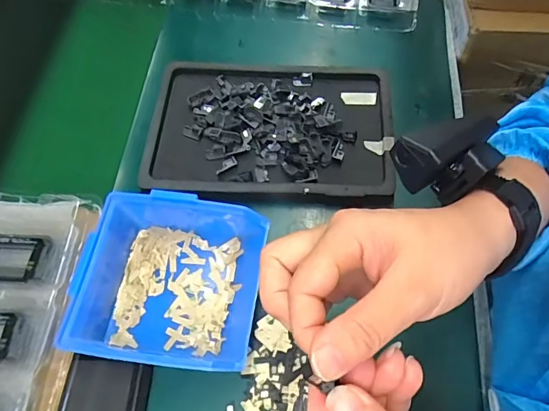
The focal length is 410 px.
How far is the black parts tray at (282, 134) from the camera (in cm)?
42.6
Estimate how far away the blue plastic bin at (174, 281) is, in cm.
33.8
